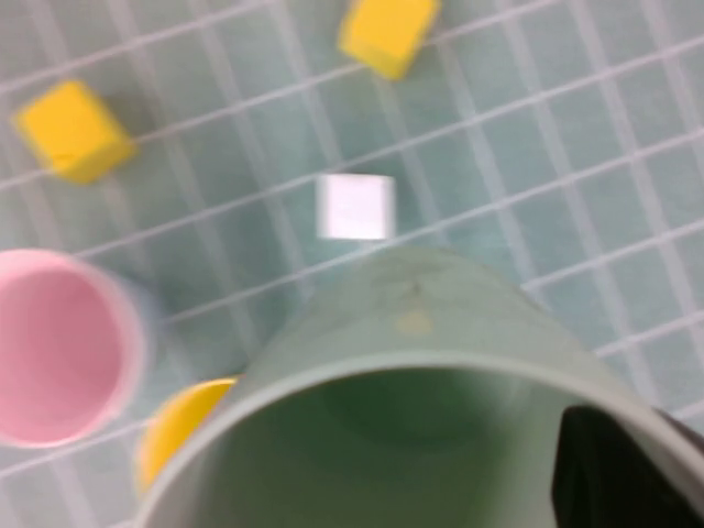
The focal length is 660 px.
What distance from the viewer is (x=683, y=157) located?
1.326 feet

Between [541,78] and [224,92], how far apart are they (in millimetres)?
187

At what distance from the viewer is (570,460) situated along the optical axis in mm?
107

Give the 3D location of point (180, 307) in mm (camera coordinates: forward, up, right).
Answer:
(374, -20, -92)

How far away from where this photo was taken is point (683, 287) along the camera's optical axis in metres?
0.40

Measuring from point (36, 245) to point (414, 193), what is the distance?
0.702ft

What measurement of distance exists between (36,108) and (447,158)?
222mm

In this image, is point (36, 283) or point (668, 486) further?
point (36, 283)

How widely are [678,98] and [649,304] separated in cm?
12.6

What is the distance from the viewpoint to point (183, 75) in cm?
37.4

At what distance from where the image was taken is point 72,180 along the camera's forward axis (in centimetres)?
35.4

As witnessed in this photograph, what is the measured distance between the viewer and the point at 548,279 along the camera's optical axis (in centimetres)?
39.6

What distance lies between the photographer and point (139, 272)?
373 millimetres

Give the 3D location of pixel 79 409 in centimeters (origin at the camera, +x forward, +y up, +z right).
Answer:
(30.4, -6.2, -12.0)

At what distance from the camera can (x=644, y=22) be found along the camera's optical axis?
15.90 inches

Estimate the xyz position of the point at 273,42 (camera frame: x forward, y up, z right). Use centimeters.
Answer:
(38.4, 13.3, -4.1)

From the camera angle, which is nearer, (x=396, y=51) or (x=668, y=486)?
(x=668, y=486)

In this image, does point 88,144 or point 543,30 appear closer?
point 88,144

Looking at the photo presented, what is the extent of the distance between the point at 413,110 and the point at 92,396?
23.4 cm

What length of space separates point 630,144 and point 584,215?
5.1cm

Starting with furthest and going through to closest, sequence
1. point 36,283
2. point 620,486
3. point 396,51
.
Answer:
point 396,51 > point 36,283 > point 620,486

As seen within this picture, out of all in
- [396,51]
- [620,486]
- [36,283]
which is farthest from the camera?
[396,51]

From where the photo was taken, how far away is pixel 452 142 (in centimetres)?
39.3
